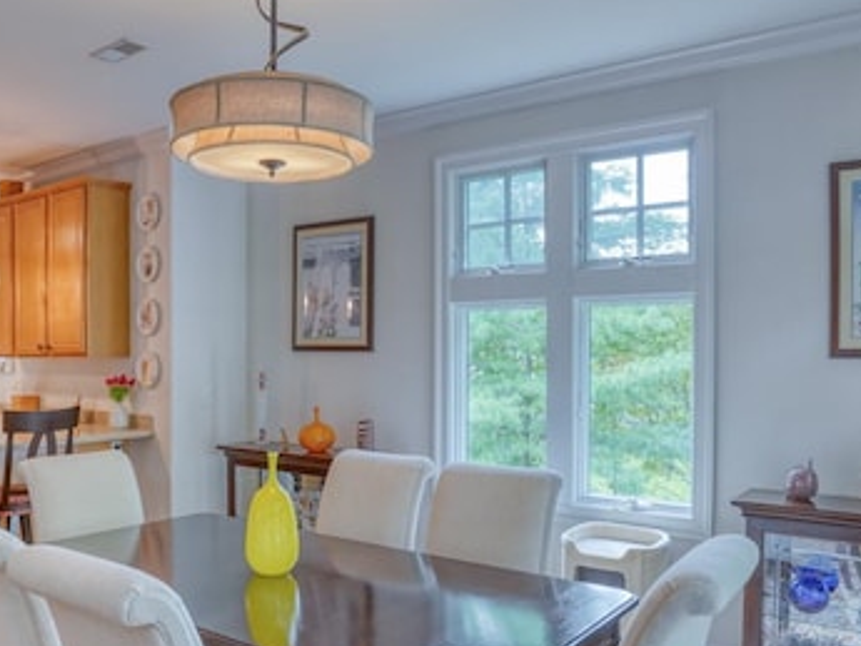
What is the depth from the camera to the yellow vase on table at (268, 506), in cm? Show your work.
Opposite edges: (272, 450), (272, 577)
Physical span across the line of sight ≈ 35.8 cm
Span in pixels = 577 - 450 = 127 px
Focal length ≈ 800 px
Distance from the camera = focal length * physical span / span in pixels = 800 * 35.8 / 127 = 225.5 cm
